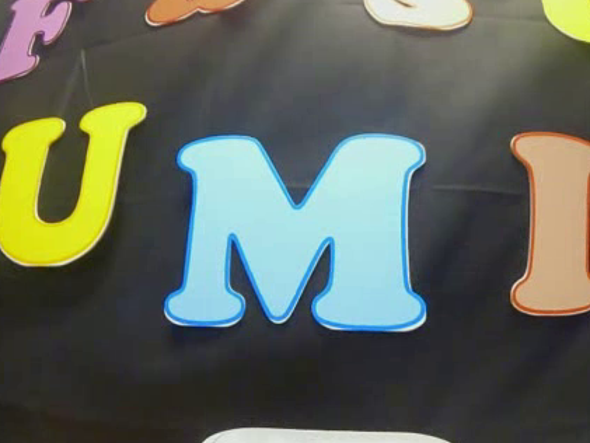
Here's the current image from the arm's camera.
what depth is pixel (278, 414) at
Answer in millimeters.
547
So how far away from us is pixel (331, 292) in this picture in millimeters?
552
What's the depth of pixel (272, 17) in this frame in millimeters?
698
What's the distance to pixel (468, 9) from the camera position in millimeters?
648
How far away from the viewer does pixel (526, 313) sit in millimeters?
528
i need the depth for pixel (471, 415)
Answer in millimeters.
511
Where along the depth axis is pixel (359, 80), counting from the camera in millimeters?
635
